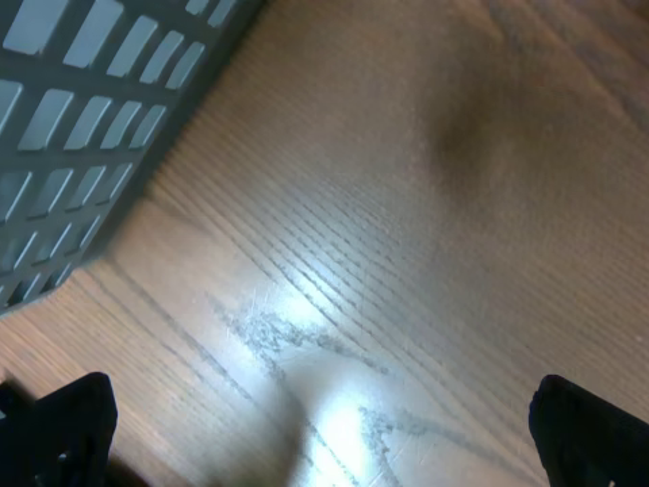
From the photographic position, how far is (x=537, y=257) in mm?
235

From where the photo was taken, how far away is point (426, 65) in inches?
9.25

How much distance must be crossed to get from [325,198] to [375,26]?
98mm

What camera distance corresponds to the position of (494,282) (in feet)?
0.80

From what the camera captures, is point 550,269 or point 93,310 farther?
point 93,310

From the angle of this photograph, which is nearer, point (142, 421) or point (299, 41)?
point (299, 41)

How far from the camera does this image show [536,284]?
9.34 inches

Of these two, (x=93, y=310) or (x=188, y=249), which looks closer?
(x=188, y=249)

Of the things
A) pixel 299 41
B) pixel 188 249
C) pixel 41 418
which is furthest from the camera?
pixel 188 249

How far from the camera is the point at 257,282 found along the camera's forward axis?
278 mm

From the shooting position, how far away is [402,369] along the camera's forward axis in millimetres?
262

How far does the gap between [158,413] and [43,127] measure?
22.5cm

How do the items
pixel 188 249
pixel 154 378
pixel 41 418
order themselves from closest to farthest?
pixel 41 418
pixel 188 249
pixel 154 378

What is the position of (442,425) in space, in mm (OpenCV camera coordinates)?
(70, 108, 261)

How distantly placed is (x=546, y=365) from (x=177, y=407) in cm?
24.0

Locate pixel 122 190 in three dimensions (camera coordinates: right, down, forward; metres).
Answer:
(-0.117, -0.031, 0.252)

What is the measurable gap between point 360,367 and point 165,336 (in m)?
0.14

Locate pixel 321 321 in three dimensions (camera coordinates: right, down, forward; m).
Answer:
(-0.002, 0.048, 0.271)

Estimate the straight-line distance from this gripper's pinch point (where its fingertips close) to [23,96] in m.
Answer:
0.13

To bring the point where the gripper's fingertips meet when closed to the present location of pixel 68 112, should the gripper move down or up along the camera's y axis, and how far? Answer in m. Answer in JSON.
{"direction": "up", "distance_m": 0.083}

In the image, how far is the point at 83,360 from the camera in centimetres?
32.2

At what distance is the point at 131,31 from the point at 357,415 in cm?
23.7

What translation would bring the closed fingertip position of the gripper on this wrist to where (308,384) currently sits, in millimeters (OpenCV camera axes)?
(-8, 56, 184)

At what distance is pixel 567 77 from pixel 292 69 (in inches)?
5.70

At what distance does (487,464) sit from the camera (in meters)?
0.26

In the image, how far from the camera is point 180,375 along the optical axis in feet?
0.99

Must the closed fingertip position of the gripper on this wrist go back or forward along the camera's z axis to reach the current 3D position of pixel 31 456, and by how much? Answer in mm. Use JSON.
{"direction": "back", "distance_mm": 24}
